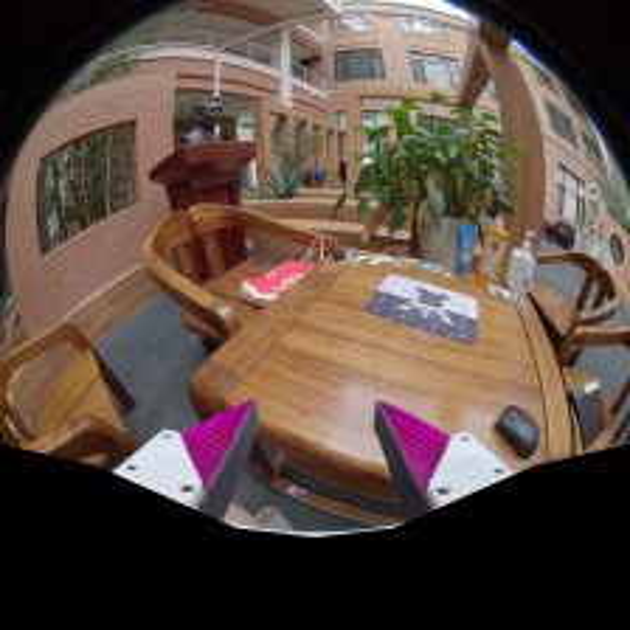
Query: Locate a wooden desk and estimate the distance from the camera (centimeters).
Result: (338, 352), 41.3 centimeters
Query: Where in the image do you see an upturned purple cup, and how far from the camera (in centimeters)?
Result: This photo doesn't show any upturned purple cup.
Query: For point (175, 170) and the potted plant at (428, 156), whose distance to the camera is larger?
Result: Point (175, 170)
